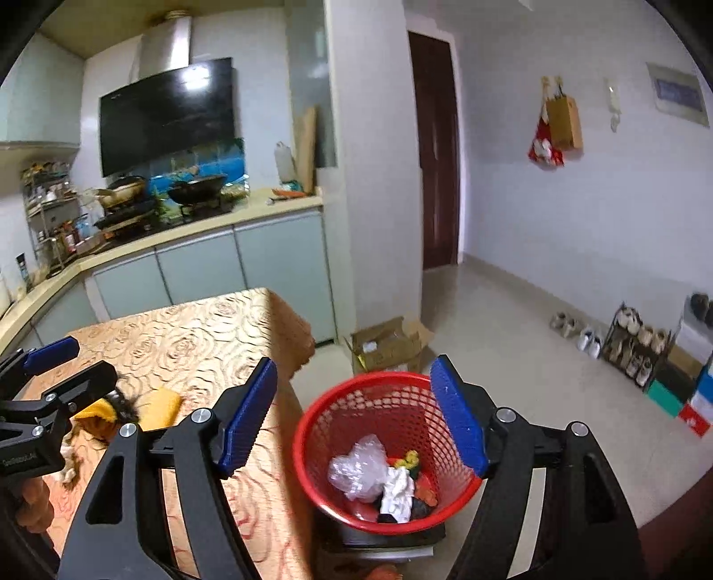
1. So how far is pixel (426, 303) from pixel (331, 263)? [centimeters]
Approximately 84.5 cm
2. Estimate the camera's range to pixel (182, 122). [centimeters]
Approximately 105.6 cm
3. how far pixel (191, 264) from pixel (182, 122)
[centimeters]
Approximately 84.5 cm
4. Tell me the distance from the camera to pixel (225, 215). [centimeters]
Approximately 100.3 cm
5. How much distance separates the camera from pixel (578, 345)? [centimeters]
Approximately 117.3 cm
